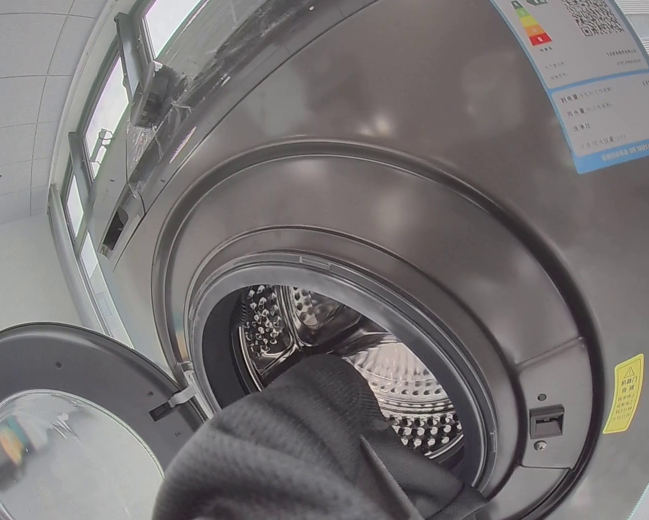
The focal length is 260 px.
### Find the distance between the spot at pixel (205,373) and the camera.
It's 0.271 m away.

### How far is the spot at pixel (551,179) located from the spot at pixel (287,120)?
I get 0.130 m.

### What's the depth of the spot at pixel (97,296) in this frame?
The depth is 2.233 m.

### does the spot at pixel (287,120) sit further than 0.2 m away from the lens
No.

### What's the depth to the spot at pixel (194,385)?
I'd say 0.301 m.

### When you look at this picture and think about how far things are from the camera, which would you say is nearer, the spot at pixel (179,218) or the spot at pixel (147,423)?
That would be the spot at pixel (179,218).

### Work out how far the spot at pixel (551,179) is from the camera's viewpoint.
The depth is 0.083 m.

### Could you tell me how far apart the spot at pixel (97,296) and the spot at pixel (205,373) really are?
Roughly 3.063 m.

